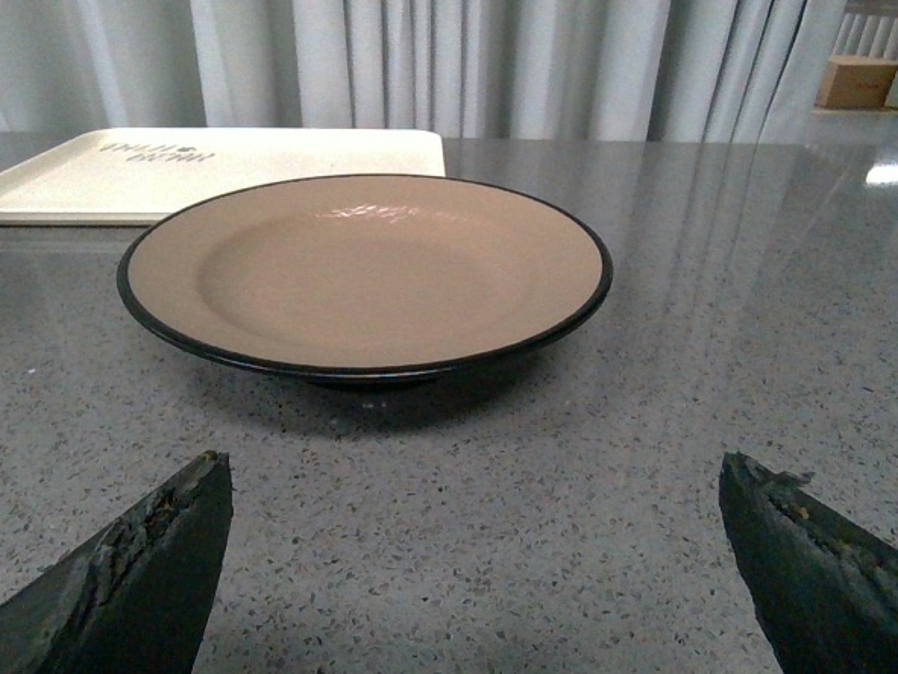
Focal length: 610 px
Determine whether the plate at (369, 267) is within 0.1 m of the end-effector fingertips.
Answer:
nope
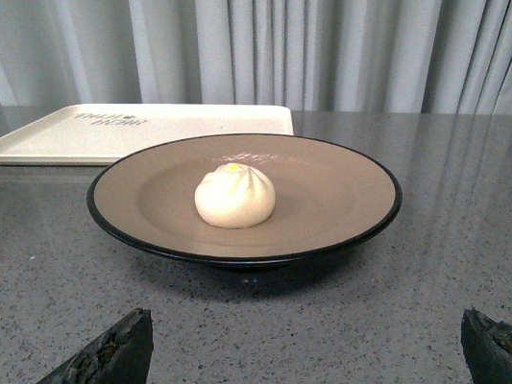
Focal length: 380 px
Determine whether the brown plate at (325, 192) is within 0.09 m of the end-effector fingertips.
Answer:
nope
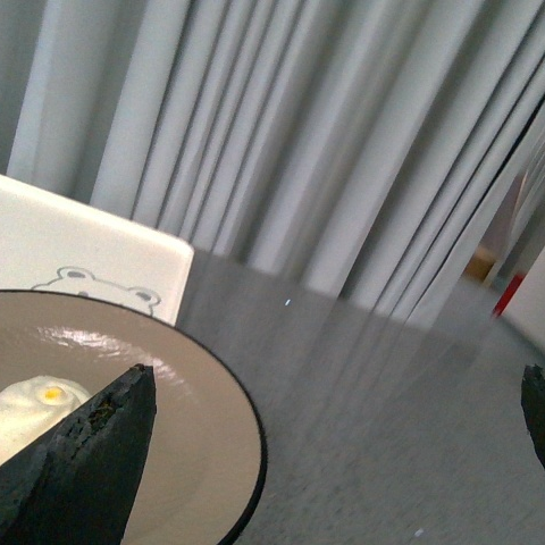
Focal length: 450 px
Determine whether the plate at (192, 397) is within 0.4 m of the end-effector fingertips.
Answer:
yep
